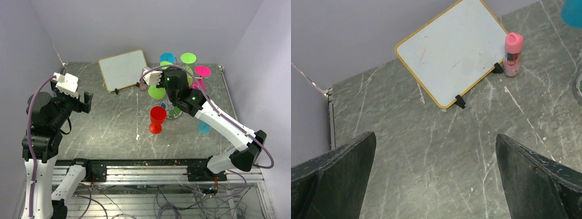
Compared to the small pink bottle located at 513,55, how much farther from the lens is point 312,73?
Answer:
0.16 m
What's the range from the camera to point 549,93?
Answer:
0.59 m
Tell which is farther away: point 514,92 or point 315,160.
Answer:
Point 514,92
distance from camera to point 326,86?
Answer:
0.78 m
For point 319,197 and point 331,122, whose distance to the camera is larger?
Answer:
Point 331,122
Report the point-to-point distance between the small pink bottle located at 513,55 and point 326,86.
Answer:
0.61 m
